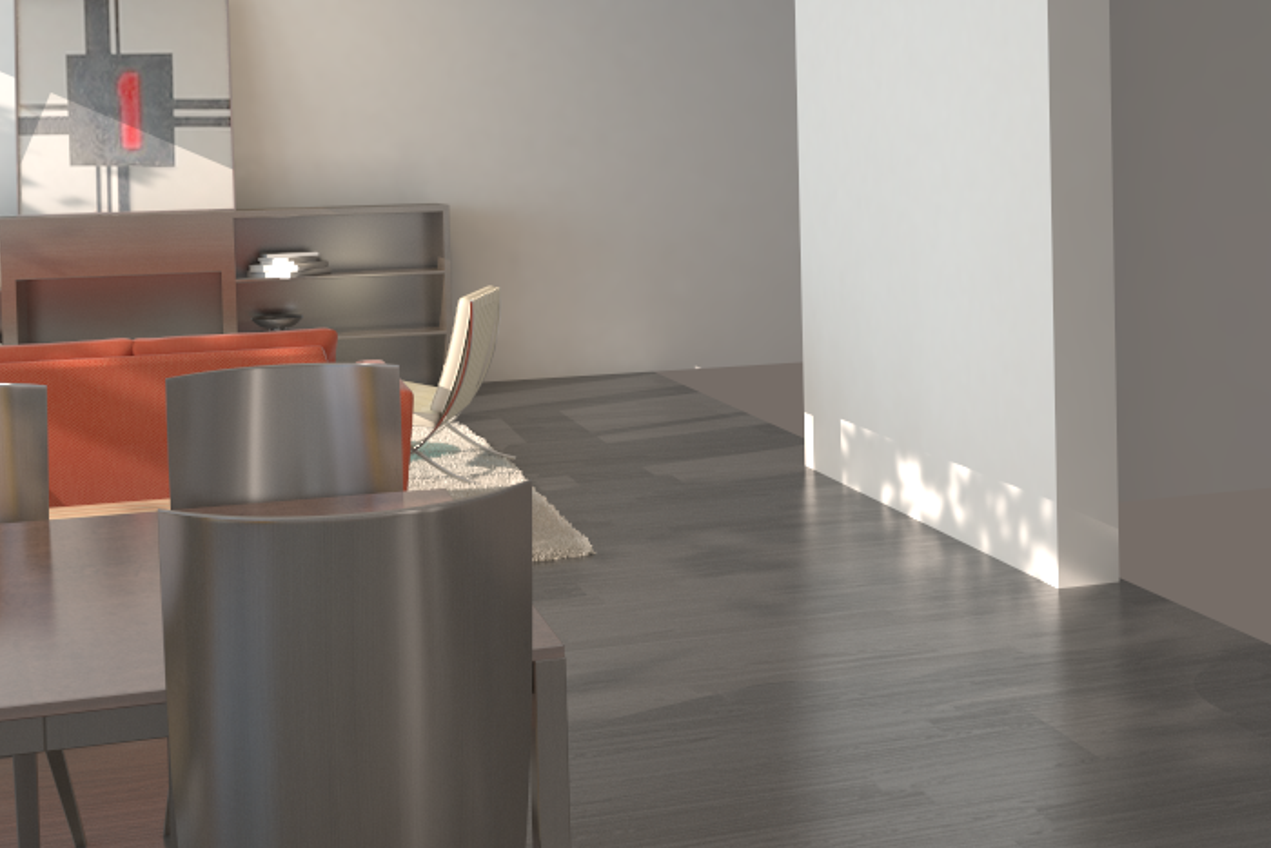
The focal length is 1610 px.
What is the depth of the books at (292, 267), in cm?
954.0
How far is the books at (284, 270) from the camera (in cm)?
954.2
